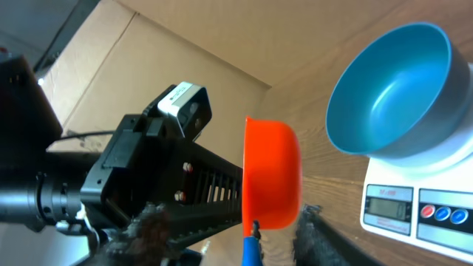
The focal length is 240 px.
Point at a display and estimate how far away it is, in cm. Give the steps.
Position in the image: (386, 207)
Edges: (370, 206), (405, 211)
Apparent size = √((405 − 370)² + (211 − 206)²) = 35 px
True size ≈ 4.4 cm
Depth = focal length × true size ÷ apparent size = 240 × 4.4 ÷ 35 = 30.2 cm
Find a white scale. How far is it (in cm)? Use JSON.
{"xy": [417, 189], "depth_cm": 27.4}
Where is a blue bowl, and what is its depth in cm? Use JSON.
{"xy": [397, 104], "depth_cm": 32.7}
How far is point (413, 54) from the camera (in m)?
0.30
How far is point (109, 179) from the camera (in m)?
0.12
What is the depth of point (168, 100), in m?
0.19
